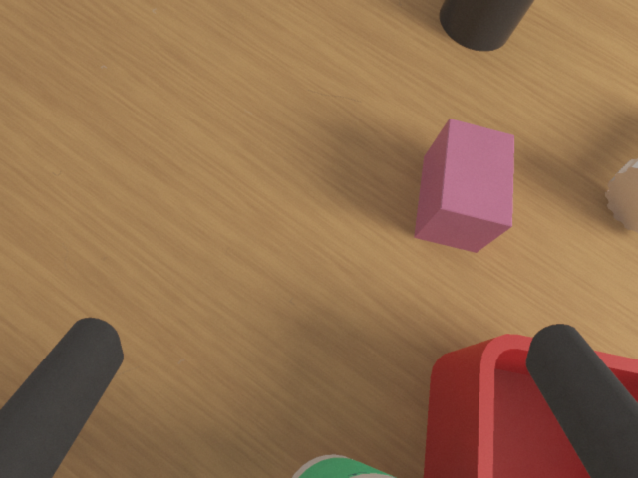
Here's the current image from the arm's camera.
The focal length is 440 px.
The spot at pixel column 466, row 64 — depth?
About 288mm.
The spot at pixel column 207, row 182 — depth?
About 230mm.
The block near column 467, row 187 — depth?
About 208mm.
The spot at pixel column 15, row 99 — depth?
About 233mm.
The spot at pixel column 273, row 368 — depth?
About 200mm.
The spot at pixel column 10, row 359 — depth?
About 186mm.
